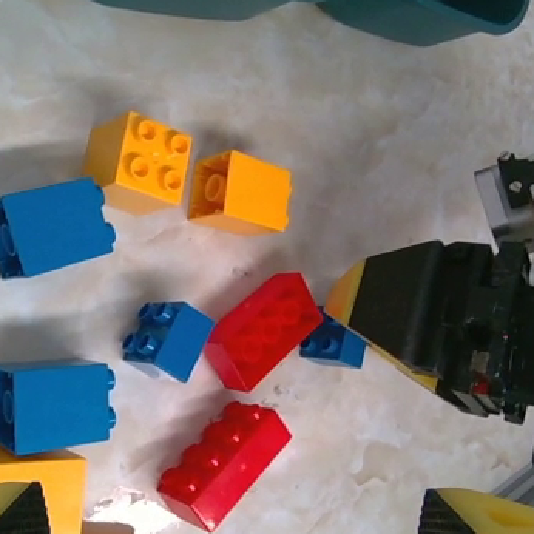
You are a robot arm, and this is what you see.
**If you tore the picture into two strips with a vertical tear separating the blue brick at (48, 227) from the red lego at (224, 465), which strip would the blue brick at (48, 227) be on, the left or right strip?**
Left

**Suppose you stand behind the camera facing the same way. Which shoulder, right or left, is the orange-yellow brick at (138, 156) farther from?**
Right

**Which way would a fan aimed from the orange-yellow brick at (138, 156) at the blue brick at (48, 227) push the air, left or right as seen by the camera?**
Left

